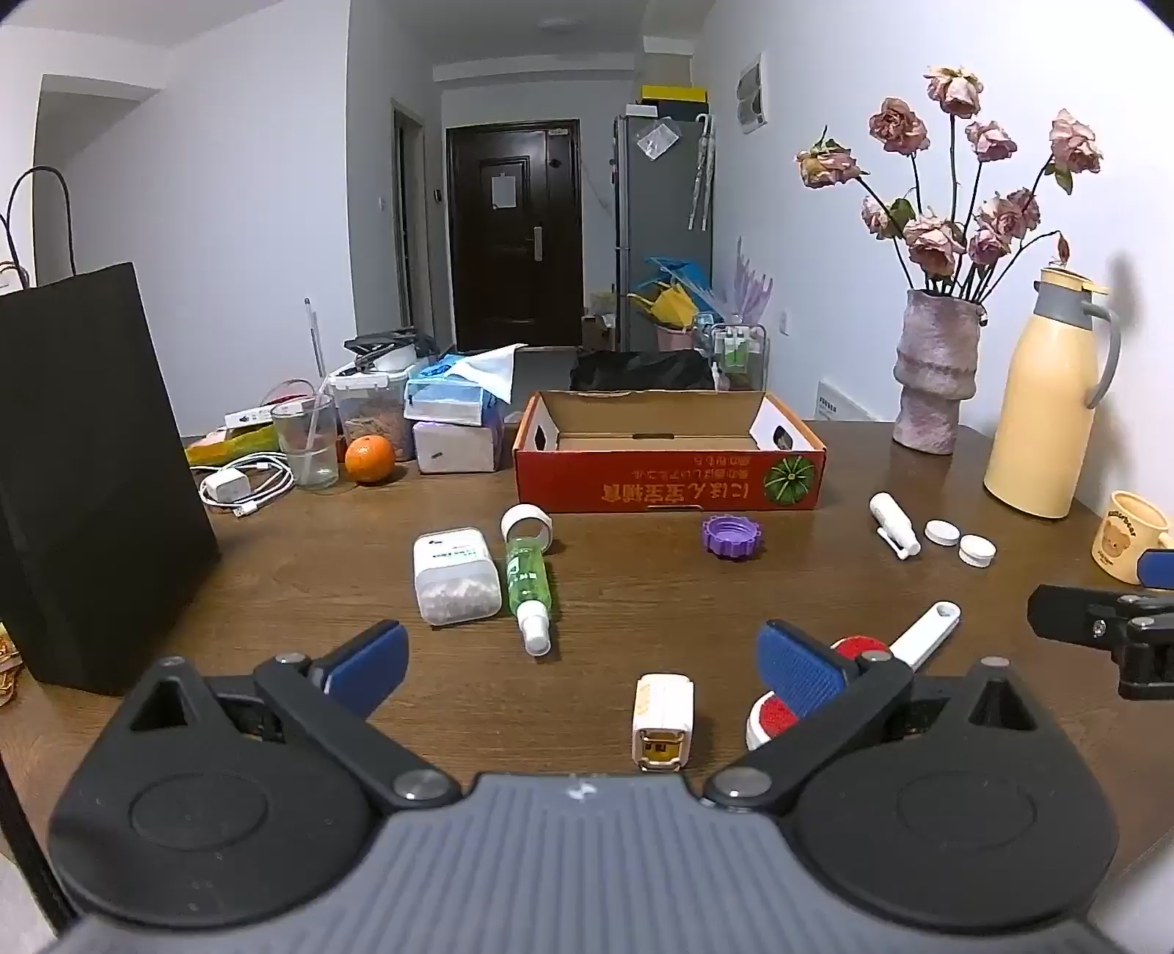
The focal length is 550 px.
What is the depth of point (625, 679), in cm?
37.1
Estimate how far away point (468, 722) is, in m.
0.33
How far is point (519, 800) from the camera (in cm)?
5.6
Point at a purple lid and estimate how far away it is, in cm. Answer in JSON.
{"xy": [735, 538], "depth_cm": 49.8}
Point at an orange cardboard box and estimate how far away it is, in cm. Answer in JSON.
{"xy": [625, 452], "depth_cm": 55.7}
